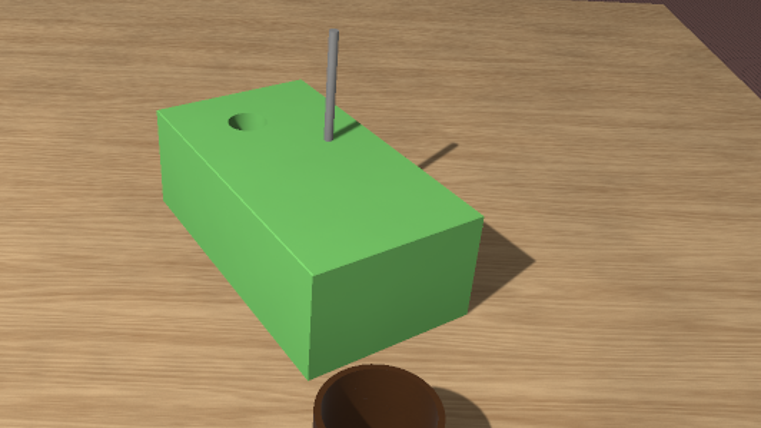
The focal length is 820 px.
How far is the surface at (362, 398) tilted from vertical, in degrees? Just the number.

2

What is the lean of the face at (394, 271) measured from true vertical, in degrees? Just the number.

0

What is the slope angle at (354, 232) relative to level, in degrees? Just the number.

0

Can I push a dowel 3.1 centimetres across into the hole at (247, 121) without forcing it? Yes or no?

No.

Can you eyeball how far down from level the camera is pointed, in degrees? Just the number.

34

